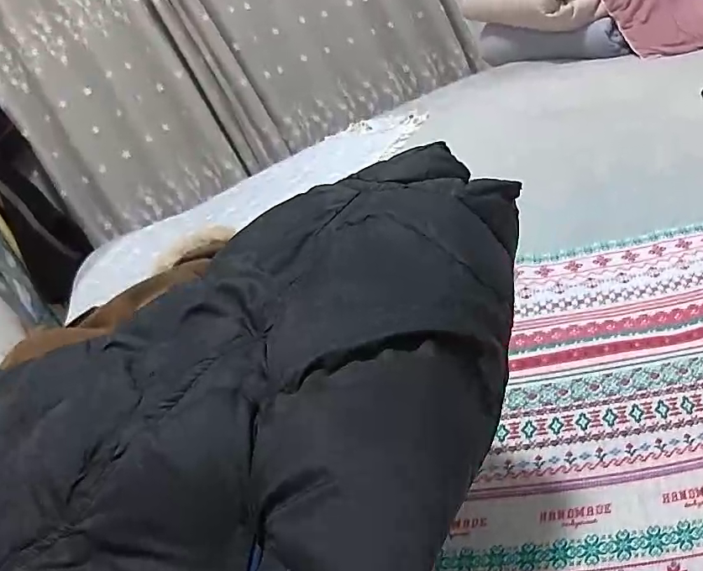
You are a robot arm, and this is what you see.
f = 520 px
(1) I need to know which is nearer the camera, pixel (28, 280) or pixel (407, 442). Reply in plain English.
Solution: The nearer to the camera, of pixel (28, 280) and pixel (407, 442), is pixel (407, 442).
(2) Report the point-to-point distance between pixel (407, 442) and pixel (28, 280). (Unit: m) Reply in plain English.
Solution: From pixel (407, 442) to pixel (28, 280) it is 2.51 m.
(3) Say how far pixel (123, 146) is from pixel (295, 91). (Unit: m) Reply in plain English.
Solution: From pixel (123, 146) to pixel (295, 91) it is 0.84 m.
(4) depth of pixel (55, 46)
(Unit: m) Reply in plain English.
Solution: Measured from the camera, pixel (55, 46) is 1.94 m away.
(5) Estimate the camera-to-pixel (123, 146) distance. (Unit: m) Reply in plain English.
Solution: Pixel (123, 146) sits 2.19 m from the camera.
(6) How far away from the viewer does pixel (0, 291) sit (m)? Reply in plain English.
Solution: From where the picture was taken, pixel (0, 291) is about 2.08 m away.
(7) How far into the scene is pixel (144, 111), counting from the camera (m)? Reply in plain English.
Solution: Measured from the camera, pixel (144, 111) is 2.18 m away.
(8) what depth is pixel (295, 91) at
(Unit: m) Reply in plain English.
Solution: Seen from the camera, pixel (295, 91) lies at a depth of 2.42 m.
